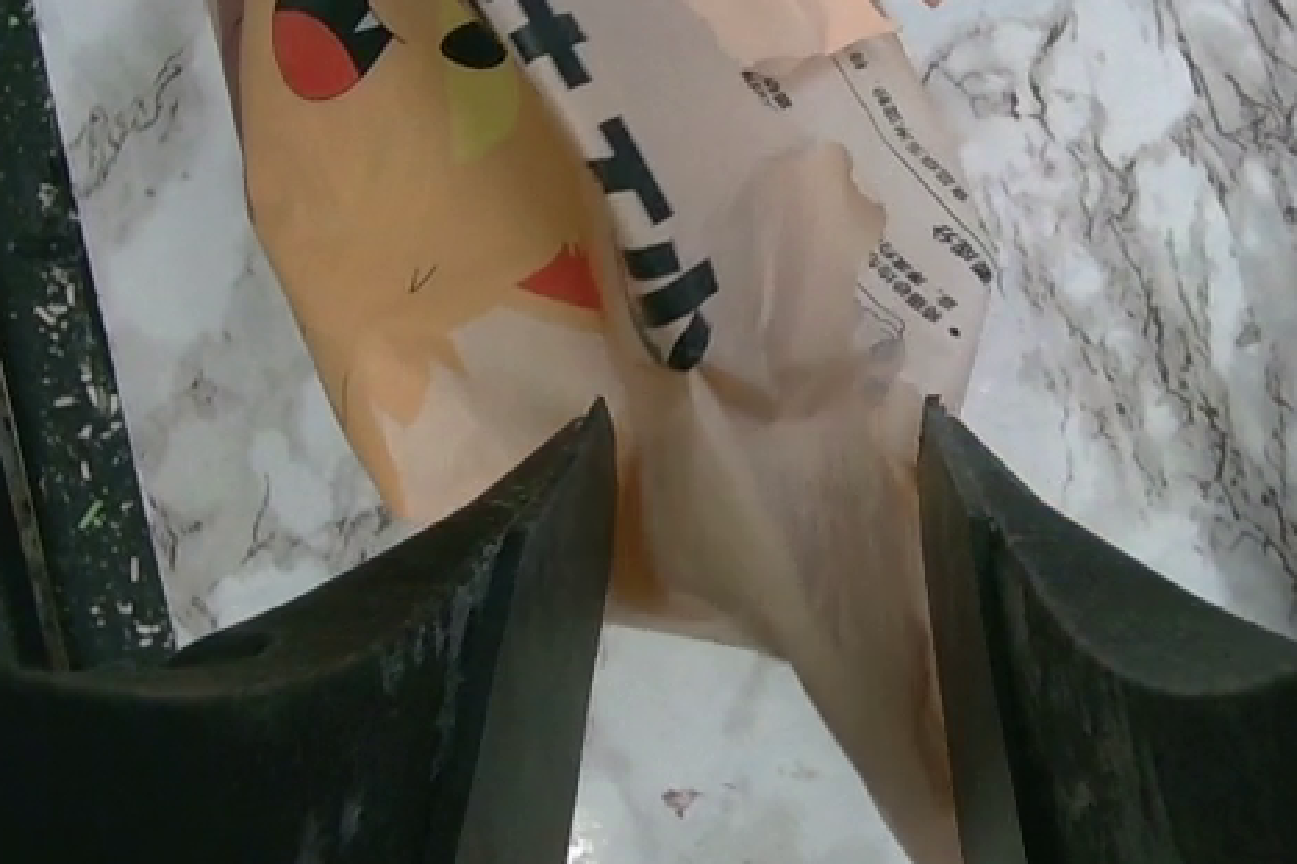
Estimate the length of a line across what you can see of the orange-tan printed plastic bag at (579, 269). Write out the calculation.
Real size ≈ 11.6 cm
Edge pixels: (280, 280), (988, 254)
Size in the image = sqrt((988 - 280)^2 + (280 - 254)^2) = 708 px
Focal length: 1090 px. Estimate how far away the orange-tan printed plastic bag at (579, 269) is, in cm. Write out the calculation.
Depth = focal length * real size / size in the image = 1090 * 11.6 / 708 = 17.9 cm
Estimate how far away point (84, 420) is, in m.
0.274
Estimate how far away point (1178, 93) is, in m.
0.278
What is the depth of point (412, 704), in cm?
7.5
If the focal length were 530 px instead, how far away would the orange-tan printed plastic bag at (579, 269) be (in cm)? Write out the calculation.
Depth = focal length * real size / size in the image = 530 * 11.6 / 708 = 8.7 cm
